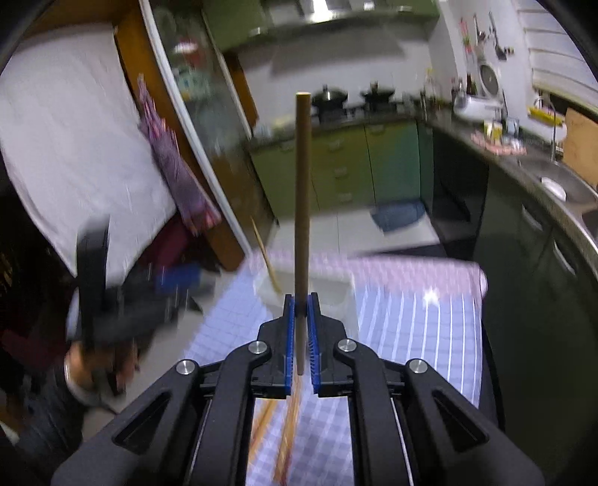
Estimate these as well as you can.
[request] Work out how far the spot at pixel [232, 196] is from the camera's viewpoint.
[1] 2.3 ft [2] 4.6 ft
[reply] 2
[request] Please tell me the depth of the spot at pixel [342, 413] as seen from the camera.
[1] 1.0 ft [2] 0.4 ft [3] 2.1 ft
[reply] 1
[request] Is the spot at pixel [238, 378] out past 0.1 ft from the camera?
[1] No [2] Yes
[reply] 2
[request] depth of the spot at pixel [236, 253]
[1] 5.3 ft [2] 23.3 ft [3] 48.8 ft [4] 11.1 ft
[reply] 1
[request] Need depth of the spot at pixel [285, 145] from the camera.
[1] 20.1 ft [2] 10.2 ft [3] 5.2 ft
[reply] 3
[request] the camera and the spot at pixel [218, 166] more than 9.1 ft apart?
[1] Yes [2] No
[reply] 2
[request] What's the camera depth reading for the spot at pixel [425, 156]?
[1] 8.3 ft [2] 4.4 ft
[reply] 2
